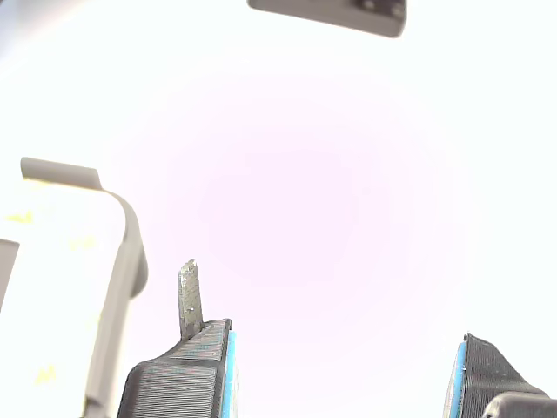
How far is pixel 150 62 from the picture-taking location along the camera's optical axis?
415mm

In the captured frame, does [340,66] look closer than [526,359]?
No

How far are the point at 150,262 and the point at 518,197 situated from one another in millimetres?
245

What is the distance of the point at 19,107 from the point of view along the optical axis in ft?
1.26

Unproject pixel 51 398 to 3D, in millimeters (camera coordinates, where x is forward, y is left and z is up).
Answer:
(276, 123, -91)

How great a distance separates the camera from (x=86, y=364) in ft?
0.94

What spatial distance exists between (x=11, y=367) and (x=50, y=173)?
121 mm

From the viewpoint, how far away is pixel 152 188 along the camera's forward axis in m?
0.36

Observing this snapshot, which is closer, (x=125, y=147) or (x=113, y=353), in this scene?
(x=113, y=353)

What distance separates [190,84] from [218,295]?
15.9cm

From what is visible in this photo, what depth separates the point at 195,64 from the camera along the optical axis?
0.42 metres

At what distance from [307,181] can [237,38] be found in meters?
0.14

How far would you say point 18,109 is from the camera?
38.4cm

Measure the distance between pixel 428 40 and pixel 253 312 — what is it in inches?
10.63

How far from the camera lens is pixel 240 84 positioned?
0.41 m

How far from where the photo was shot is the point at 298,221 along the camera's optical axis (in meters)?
0.36

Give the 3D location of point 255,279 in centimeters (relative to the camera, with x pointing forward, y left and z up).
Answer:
(33.8, 1.8, -3.1)

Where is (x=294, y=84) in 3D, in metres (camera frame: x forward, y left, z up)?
(0.414, -0.004, 0.097)

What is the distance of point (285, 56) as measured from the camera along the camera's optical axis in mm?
428

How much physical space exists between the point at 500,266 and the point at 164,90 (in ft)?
0.83

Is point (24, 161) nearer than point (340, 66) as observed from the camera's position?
Yes
